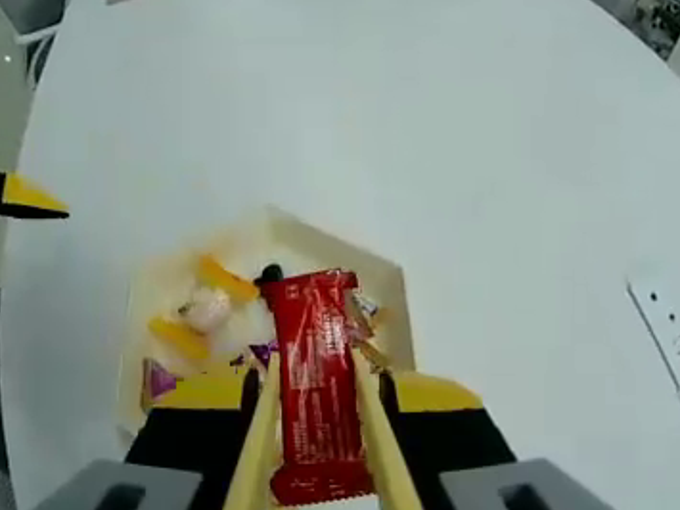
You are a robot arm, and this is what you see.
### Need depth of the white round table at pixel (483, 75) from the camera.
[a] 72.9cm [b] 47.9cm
[b]

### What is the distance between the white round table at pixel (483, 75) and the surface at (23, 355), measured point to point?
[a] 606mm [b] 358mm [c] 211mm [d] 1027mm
[a]

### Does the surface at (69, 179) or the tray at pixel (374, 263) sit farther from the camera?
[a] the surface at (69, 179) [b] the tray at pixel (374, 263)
[a]

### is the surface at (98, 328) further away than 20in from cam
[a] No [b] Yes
[a]

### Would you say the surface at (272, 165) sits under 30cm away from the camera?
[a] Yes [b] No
[b]

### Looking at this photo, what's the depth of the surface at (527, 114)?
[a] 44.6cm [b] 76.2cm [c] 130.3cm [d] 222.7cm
[a]

